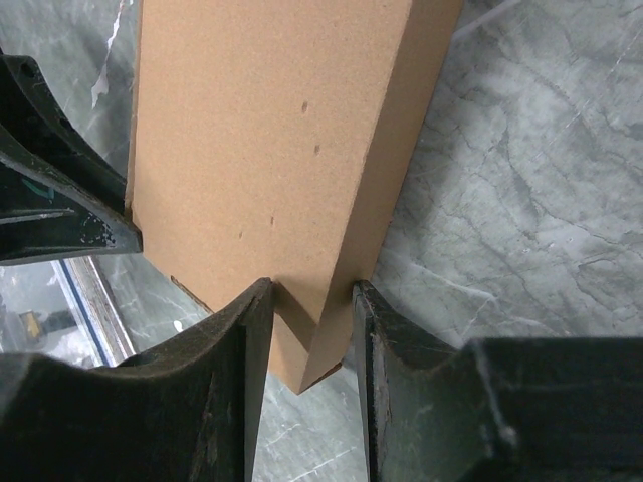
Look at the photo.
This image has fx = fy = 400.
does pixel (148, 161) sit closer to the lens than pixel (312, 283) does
no
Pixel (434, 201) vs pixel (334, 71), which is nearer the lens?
pixel (334, 71)
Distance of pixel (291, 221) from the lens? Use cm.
~13.6 centimeters
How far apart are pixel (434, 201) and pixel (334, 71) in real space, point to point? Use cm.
~5.4 centimeters
